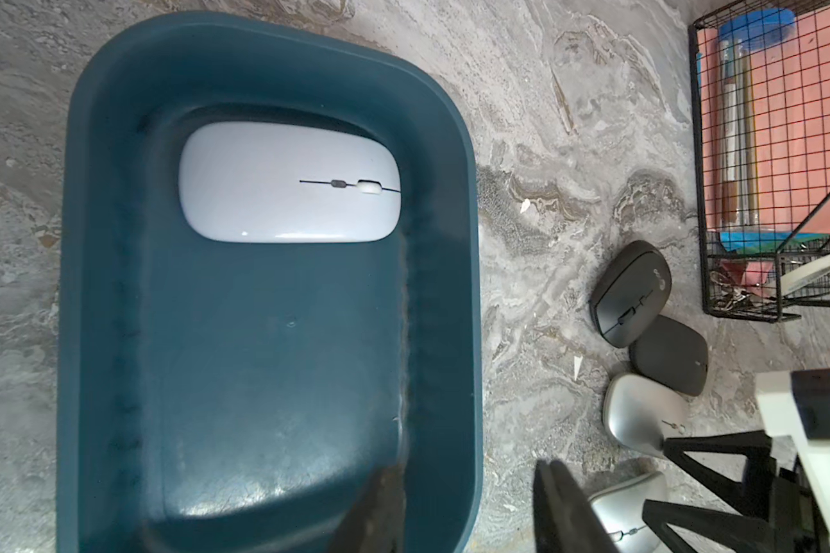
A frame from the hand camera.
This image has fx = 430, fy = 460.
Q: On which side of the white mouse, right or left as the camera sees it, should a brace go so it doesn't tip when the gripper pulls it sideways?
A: right
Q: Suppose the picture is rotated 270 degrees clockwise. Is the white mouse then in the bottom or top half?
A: bottom
